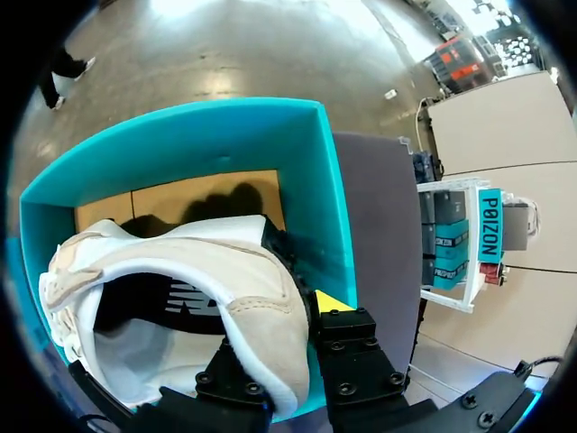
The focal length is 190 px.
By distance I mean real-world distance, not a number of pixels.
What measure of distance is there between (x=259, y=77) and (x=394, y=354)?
157.0cm

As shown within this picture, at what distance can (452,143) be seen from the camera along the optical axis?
1.353 metres

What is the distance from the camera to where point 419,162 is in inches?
44.14

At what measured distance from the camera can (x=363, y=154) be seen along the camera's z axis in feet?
1.053

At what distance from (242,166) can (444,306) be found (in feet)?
6.331

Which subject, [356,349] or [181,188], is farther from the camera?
[181,188]

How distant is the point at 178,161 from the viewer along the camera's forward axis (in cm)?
15.6

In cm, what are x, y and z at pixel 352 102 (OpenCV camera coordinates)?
(41.1, -95.0, 125.7)

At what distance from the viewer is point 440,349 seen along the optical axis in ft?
3.769

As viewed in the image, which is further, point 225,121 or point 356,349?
point 225,121

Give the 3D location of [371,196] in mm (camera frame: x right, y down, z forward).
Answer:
(128, -47, 327)

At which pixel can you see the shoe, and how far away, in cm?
(194, 280), 6.6 cm

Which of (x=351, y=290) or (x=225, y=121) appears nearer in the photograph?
(x=225, y=121)

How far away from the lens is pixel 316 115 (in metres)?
0.128

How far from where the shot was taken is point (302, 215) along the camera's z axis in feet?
0.640

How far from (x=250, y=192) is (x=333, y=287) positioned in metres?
0.156

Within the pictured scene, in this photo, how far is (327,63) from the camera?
3.926 ft

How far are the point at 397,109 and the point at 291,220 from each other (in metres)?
1.913
